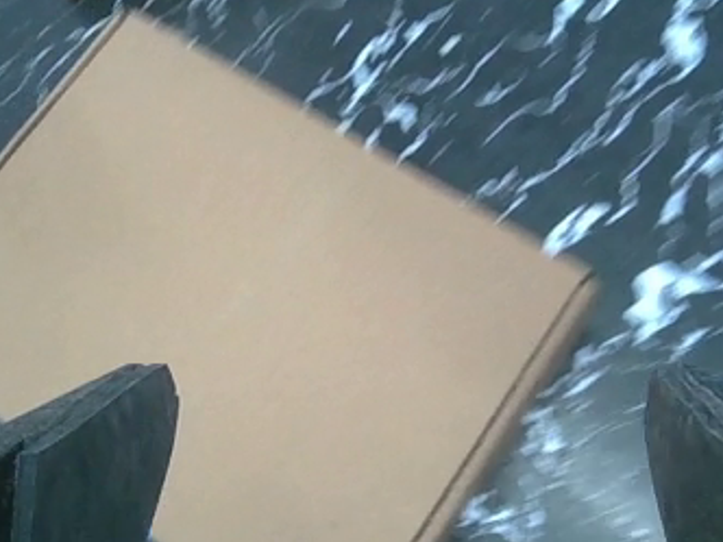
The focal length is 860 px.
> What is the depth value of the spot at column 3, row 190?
~40.4 cm
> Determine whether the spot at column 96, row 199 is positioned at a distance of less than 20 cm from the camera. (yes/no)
no
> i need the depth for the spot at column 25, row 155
~40.7 cm
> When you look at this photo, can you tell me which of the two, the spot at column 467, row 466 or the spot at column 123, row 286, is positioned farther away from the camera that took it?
the spot at column 123, row 286
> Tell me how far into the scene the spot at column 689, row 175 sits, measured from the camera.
~40.9 cm
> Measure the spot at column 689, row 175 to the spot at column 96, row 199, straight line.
~27.8 cm
